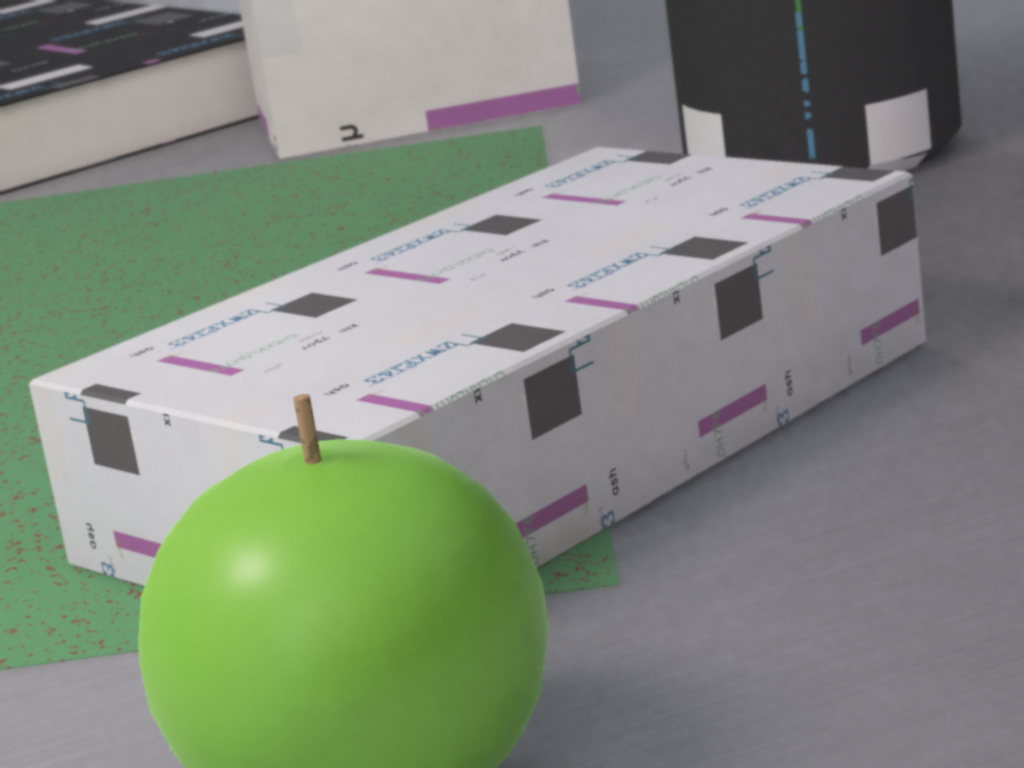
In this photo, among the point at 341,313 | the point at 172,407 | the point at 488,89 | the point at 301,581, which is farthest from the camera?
the point at 488,89

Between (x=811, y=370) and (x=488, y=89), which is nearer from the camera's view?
(x=811, y=370)

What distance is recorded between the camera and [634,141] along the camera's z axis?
733 millimetres

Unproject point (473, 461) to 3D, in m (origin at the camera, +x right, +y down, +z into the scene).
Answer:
(-0.007, 0.014, 0.413)

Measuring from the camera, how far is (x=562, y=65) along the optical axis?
786 mm

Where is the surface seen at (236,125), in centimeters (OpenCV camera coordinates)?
(-10.0, -9.4, 83.9)

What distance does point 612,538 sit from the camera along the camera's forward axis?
1.443 ft

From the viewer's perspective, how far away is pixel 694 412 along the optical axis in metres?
0.458

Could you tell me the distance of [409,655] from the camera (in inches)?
12.61

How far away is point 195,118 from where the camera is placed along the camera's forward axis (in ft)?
2.724

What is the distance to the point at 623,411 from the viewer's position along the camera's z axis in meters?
0.442

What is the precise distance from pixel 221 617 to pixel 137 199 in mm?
446

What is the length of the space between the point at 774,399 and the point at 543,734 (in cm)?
12.9

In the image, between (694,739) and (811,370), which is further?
(811,370)

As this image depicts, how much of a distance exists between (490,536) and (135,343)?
150 millimetres

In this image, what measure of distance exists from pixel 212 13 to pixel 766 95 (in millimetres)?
322

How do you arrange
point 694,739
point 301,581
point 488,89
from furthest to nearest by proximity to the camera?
point 488,89
point 694,739
point 301,581

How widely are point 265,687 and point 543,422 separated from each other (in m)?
0.118

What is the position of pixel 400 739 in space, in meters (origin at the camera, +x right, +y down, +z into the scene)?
(-0.016, 0.050, 0.322)

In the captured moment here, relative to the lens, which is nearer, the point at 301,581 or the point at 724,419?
the point at 301,581

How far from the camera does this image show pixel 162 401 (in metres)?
0.427

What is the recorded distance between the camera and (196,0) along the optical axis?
6107 mm

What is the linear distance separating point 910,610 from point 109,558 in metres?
0.158
